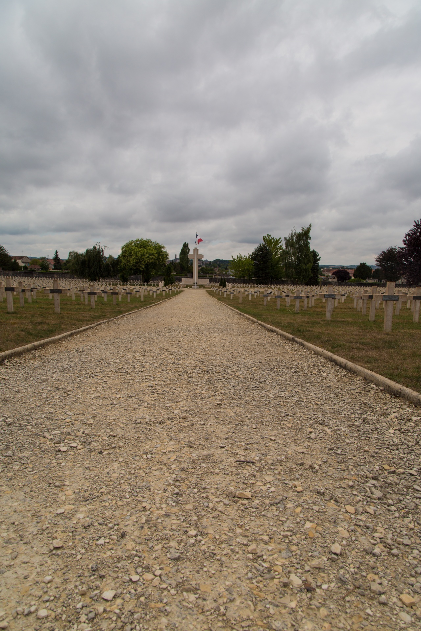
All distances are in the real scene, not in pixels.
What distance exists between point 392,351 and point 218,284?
57.9 meters

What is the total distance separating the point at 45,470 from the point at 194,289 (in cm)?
6015

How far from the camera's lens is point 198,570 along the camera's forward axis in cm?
186

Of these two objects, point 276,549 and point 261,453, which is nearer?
point 276,549

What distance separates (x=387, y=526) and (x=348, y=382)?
3217mm

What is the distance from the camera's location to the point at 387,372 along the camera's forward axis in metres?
5.32

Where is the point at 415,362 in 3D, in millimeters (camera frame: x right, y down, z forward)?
(3322, 766, 5922)

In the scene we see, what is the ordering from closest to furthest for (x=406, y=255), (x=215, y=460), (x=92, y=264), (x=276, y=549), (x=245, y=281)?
(x=276, y=549)
(x=215, y=460)
(x=406, y=255)
(x=92, y=264)
(x=245, y=281)

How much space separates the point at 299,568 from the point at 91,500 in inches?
53.1

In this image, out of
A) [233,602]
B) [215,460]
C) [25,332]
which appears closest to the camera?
[233,602]

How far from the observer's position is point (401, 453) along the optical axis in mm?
3078

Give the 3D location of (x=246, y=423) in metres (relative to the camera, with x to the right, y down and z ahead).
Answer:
(0.36, 1.10, 3.71)

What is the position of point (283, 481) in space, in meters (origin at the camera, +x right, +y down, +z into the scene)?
(0.53, 1.21, 2.65)

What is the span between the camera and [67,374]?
545 cm

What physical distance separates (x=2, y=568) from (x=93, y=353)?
5383mm

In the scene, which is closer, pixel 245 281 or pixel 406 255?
pixel 406 255

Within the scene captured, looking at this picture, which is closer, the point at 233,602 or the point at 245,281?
the point at 233,602

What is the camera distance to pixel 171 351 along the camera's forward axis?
7293 mm

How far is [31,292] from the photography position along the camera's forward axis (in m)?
18.8

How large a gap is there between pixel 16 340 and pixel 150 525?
649 centimetres

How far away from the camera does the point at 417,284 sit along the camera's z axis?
35.3 metres

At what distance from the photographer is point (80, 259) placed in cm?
5303

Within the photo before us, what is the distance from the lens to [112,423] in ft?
11.9
